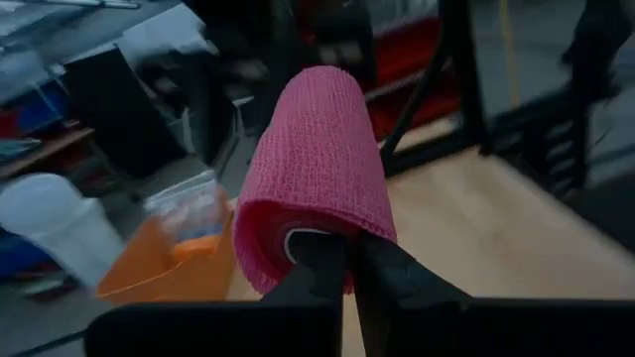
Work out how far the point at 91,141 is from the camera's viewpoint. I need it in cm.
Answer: 375.5
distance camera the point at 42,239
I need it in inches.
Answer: 86.1
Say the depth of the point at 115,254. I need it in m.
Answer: 2.552
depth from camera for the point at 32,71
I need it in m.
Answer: 4.229
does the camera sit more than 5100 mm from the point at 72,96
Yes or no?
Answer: No
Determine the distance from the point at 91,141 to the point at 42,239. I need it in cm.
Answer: 195.9
